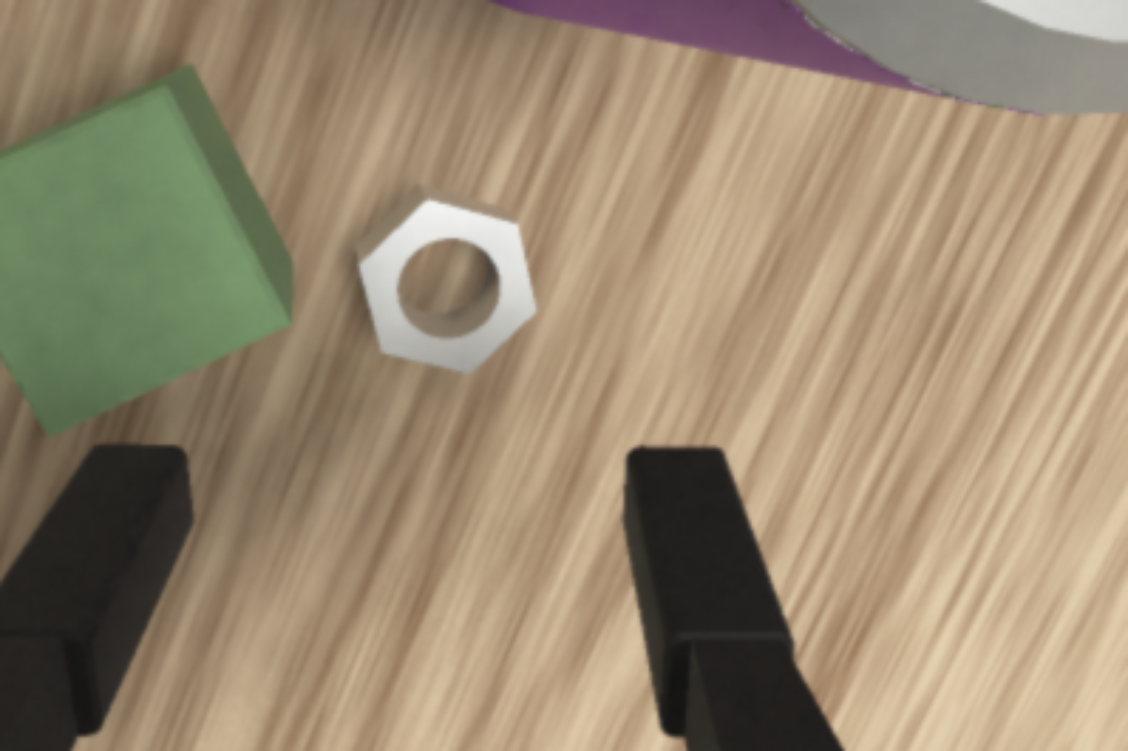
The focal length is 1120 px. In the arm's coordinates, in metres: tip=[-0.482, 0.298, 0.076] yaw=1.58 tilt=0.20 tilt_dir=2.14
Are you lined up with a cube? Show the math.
Cube: at (111, 250)
Going straight down, the gripper lands at: (376, 332)
Error right in the image ≈ -0.036 m
Error up in the image ≈ 0.020 m
Image right, in the arm's axes = (cos(yaw), sin(yaw)) = (cos(1.58), sin(1.58)) = (-0.009, 1.000)
Image up, in the arm's axes = (-sin(yaw), cos(yaw)) = (-1.000, -0.009)
Move = error right × image right + error up × image up = -0.036 × (-0.009, 1.000) + 0.020 × (-1.000, -0.009) = (-0.020, -0.036) m
Goal = tip + move = (-0.482, 0.298) + (-0.020, -0.036) = (-0.502, 0.262) m
Distance to move = √((-0.020)² + (-0.036)²) = 0.041 m
Lined up (within 0.02 m)? 0.041 ≥ 0.02, so no
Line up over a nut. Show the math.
Nut: at (457, 327)
Going straight down, the gripper lands at: (376, 332)
Error right in the image ≈ 0.013 m
Error up in the image ≈ -0.001 m
Image right, in the arm's axes = (cos(yaw), sin(yaw)) = (cos(1.58), sin(1.58)) = (-0.009, 1.000)
Image up, in the arm's axes = (-sin(yaw), cos(yaw)) = (-1.000, -0.009)
Move = error right × image right + error up × image up = 0.013 × (-0.009, 1.000) + (-0.001) × (-1.000, -0.009) = (0.001, 0.013) m
Goal = tip + move = (-0.482, 0.298) + (0.001, 0.013) = (-0.481, 0.311) m
Distance to move = √(0.001² + 0.013²) = 0.013 m
Lined up to begin with (within 0.02 m)? 0.013 < 0.02, so yes
